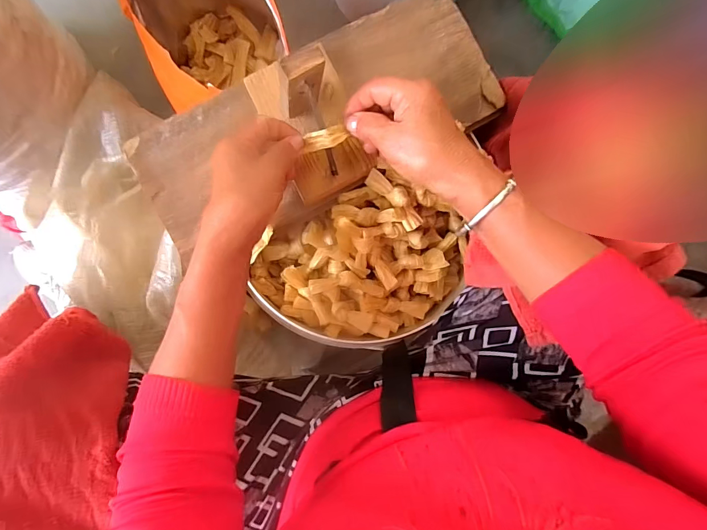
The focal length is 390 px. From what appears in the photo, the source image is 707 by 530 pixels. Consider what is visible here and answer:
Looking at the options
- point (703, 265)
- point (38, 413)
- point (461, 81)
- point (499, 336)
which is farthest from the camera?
point (703, 265)

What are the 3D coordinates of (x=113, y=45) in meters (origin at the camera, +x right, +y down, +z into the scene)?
(-0.455, -0.414, 0.717)

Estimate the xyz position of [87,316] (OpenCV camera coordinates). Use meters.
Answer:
(-0.264, 0.051, 0.364)

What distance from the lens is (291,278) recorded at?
1.408 feet

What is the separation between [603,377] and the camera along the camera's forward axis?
303mm

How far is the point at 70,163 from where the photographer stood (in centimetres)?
55.8

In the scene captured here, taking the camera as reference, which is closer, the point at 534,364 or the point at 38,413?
the point at 38,413

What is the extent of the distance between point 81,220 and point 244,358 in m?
0.298

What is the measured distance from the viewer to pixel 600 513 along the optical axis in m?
0.204

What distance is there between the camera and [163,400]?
0.900ft

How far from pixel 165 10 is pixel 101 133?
21.5 cm

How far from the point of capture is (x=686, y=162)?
83.2 centimetres

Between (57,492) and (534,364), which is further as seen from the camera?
(534,364)

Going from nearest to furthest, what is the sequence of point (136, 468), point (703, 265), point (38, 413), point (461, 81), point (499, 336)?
point (136, 468) → point (38, 413) → point (499, 336) → point (461, 81) → point (703, 265)

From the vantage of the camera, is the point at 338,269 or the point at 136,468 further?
the point at 338,269

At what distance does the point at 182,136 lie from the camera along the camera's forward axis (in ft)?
1.349

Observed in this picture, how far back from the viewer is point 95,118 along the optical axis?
1.860 ft

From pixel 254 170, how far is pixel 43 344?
24.0 centimetres

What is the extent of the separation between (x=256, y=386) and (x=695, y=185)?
3.080 ft

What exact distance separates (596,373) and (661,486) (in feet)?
0.349

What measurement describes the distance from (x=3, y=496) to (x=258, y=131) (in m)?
0.350

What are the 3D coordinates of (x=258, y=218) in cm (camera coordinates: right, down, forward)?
(-7.8, -3.7, 31.1)

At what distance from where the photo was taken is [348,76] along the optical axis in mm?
430
